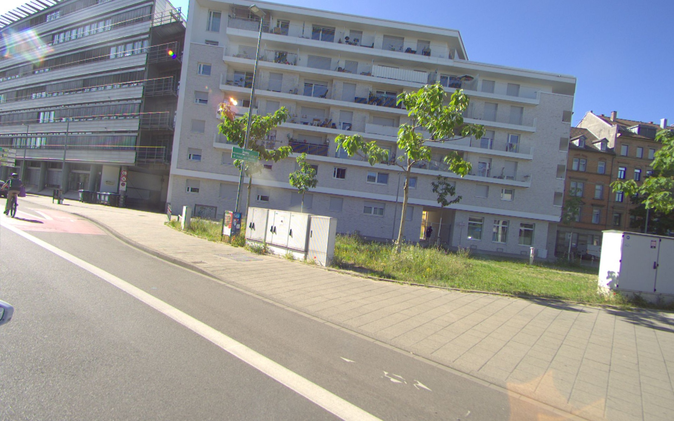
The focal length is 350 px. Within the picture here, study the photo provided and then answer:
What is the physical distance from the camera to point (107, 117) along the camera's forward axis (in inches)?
1492

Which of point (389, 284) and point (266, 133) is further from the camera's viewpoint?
point (266, 133)

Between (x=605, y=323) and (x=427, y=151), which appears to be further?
(x=427, y=151)

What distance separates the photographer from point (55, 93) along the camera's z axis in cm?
4350

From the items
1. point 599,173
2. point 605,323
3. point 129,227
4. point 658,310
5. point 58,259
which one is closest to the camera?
point 605,323

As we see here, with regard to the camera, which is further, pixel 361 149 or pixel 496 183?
pixel 496 183

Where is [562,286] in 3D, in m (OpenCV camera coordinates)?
(7.49, 2.15, 11.59)

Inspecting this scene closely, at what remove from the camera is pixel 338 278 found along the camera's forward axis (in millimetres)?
8573

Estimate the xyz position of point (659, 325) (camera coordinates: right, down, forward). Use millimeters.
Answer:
(6670, 2115, 7202)

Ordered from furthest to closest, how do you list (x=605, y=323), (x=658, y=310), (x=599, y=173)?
(x=599, y=173) > (x=658, y=310) > (x=605, y=323)

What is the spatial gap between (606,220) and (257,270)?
61159 mm

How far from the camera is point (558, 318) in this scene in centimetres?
680

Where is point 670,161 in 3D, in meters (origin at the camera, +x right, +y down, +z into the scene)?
(12.14, -2.05, 12.67)

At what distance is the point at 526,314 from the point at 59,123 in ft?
177

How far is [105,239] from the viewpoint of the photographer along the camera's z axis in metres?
12.1

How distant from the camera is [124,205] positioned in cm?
3737

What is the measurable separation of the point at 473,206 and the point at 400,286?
30.1m

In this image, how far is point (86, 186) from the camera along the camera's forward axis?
41536 mm

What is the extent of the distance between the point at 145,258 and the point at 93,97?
1605 inches

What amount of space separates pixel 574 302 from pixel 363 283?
17.5 feet

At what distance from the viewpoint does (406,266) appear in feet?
33.3

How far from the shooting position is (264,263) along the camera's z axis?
9.60 meters

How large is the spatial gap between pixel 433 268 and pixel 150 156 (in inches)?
1298
